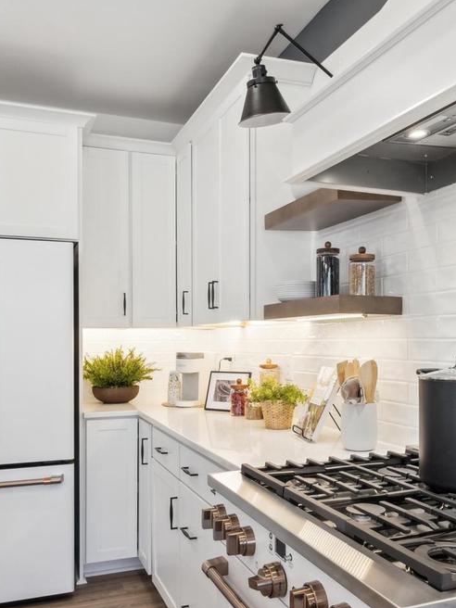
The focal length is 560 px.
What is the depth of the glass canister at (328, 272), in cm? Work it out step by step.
Endpoints: (328, 241), (328, 296)
Physical span ≈ 22.5 cm
Span in the image = 296 - 241 = 55 px
Depth = focal length * physical span / span in the image = 560 * 22.5 / 55 = 229.1 cm
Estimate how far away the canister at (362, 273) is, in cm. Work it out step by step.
Endpoints: (362, 246), (362, 295)
Physical span ≈ 17.6 cm
Span in the image = 295 - 246 = 49 px
Depth = focal length * physical span / span in the image = 560 * 17.6 / 49 = 201.1 cm
